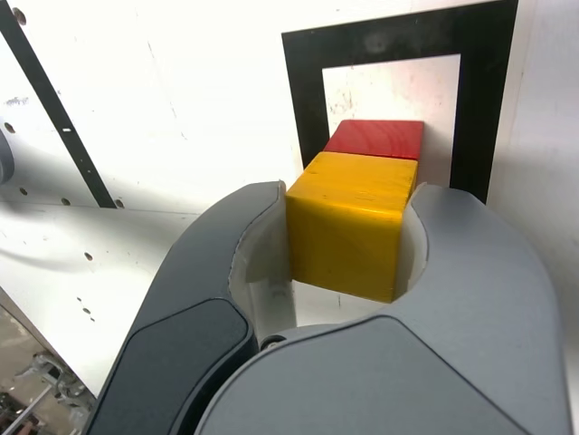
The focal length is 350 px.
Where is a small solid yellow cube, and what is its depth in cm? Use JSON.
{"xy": [348, 222], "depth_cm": 11.1}
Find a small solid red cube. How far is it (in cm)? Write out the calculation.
Pixel: (379, 138)
Edges: (334, 132), (420, 141)
Size in pixels = √((420 − 334)² + (141 − 132)²) = 86 px
Physical size ≈ 3.9 cm
Depth = focal length × physical size ÷ size in pixels = 350 × 3.9 ÷ 86 = 15.9 cm
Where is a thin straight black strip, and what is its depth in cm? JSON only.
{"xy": [59, 119], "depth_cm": 25.4}
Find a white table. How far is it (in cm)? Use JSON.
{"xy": [182, 101], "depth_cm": 20.9}
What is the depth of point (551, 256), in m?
0.19
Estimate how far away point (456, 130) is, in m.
0.17
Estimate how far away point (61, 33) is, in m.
0.21
